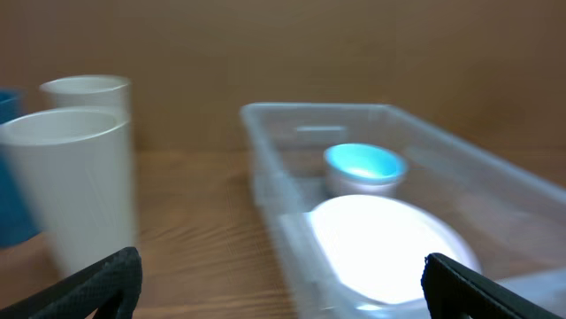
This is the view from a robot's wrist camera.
<question>Would the white cup seen at 65,144 need a longer hook than the separate blue cup seen at 19,229 to pull it in to the camera?</question>
<answer>No.</answer>
<question>If you counted objects on each side of the photo's vertical midline, which side's count, left or right, would leave out the separate blue cup seen at 19,229?</question>
<answer>Right.</answer>
<question>Is the separate blue cup seen at 19,229 lost if only the right half of the frame is kept?</question>
<answer>Yes.</answer>
